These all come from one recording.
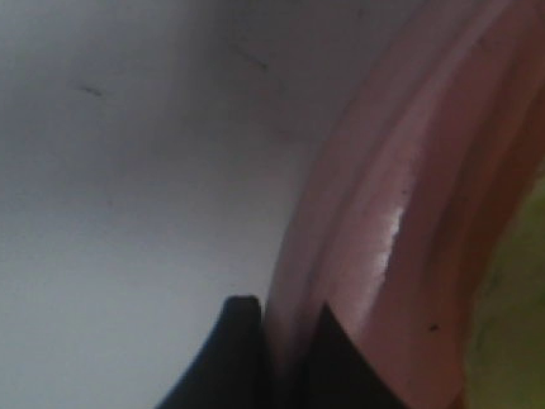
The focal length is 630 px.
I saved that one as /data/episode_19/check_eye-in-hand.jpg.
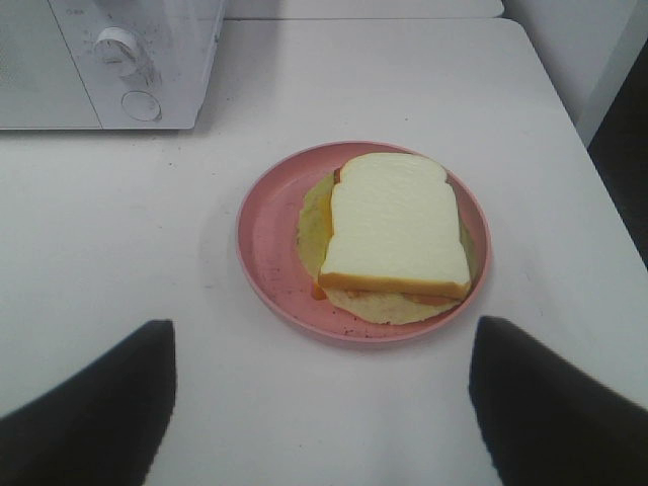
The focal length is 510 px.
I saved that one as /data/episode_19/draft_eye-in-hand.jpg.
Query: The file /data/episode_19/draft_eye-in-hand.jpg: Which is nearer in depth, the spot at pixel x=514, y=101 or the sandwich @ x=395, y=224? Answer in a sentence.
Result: Between the spot at pixel x=514, y=101 and the sandwich @ x=395, y=224, the one closer to the camera is the sandwich @ x=395, y=224.
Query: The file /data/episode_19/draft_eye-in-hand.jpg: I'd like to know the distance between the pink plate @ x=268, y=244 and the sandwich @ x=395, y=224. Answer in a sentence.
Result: distance from the pink plate @ x=268, y=244 to the sandwich @ x=395, y=224 is roughly 11.4 centimetres
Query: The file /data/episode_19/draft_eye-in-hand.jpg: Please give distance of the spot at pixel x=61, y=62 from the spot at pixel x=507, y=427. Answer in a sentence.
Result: The actual distance between the spot at pixel x=61, y=62 and the spot at pixel x=507, y=427 is close to 48.2 centimetres.
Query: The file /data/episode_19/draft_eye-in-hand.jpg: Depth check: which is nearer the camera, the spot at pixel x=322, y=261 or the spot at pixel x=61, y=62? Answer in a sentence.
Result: Comparing the spot at pixel x=322, y=261 with the spot at pixel x=61, y=62, the nearer to the camera is the spot at pixel x=322, y=261.
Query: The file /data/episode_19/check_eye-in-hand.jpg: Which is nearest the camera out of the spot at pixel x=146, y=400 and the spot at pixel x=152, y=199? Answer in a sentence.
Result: Comparing the spot at pixel x=146, y=400 with the spot at pixel x=152, y=199, the nearer to the camera is the spot at pixel x=152, y=199.
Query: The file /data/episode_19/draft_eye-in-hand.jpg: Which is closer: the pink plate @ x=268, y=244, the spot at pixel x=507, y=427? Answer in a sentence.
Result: Of the pink plate @ x=268, y=244 and the spot at pixel x=507, y=427, nearest the camera position is the spot at pixel x=507, y=427.
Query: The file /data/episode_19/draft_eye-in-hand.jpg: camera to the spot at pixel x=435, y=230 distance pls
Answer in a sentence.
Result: The scene depth at the spot at pixel x=435, y=230 is 39.5 centimetres.
